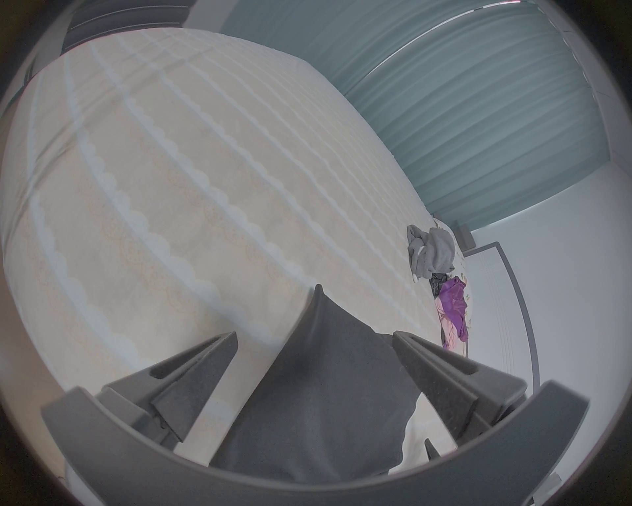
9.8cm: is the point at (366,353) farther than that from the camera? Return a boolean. true
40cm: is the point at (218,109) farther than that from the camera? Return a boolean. false
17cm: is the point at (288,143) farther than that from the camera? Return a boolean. true
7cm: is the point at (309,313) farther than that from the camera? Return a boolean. true
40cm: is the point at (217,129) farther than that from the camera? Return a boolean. false
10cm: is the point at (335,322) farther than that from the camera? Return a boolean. true
